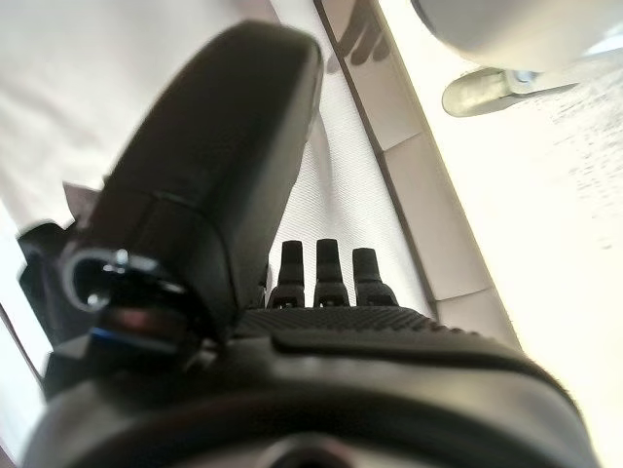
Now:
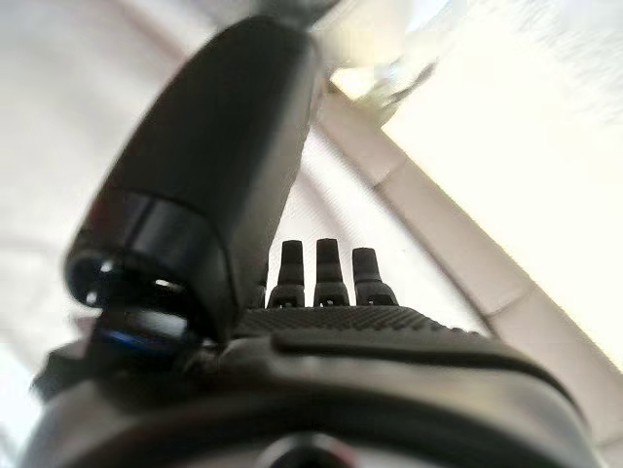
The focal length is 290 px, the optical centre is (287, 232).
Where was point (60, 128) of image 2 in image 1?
[101, 17]
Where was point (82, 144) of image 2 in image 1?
[117, 39]
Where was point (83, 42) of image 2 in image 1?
out of view
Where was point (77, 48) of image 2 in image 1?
out of view
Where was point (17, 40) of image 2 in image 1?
out of view
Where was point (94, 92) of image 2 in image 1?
out of view
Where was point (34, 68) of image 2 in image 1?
out of view
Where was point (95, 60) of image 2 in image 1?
out of view
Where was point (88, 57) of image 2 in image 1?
out of view
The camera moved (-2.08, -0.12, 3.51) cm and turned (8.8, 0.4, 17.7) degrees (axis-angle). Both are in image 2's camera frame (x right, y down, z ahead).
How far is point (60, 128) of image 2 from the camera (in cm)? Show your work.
In image 1: (101, 17)
Lens distortion: small
With the camera's turn undone = (101, 17) rotated by (-8.8, -0.4, -17.7) degrees = (67, 137)
Parallax in y = 137 - 128 = 9 px, too small to triangulate
Estimated depth ≈ 32.4 cm
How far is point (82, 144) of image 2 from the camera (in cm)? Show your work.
In image 1: (117, 39)
Lens distortion: small
With the camera's turn undone = (117, 39) rotated by (-8.8, -0.4, -17.7) degrees = (85, 151)
Parallax in y = 151 - 144 = 7 px, too small to triangulate
Estimated depth ≈ 32.2 cm
